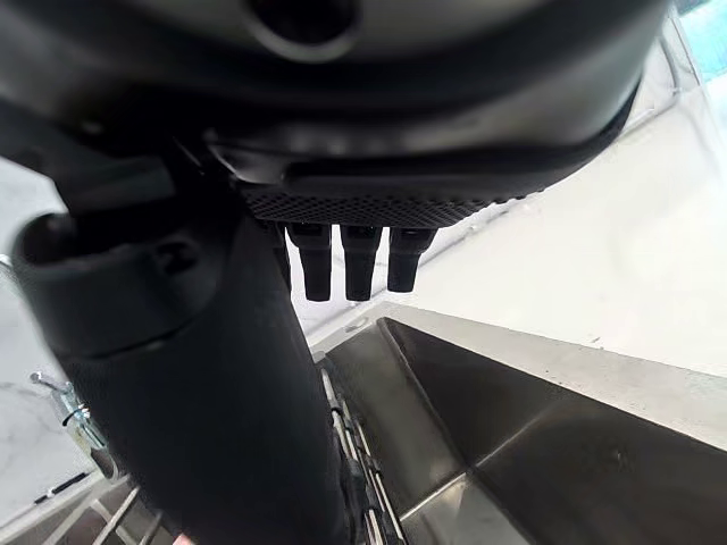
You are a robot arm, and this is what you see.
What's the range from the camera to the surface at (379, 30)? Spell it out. Four centimetres.
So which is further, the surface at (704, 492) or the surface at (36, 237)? The surface at (704, 492).
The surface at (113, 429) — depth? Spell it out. Five centimetres.
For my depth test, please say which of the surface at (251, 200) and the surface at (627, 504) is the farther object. The surface at (627, 504).
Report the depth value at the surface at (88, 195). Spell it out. Five centimetres.
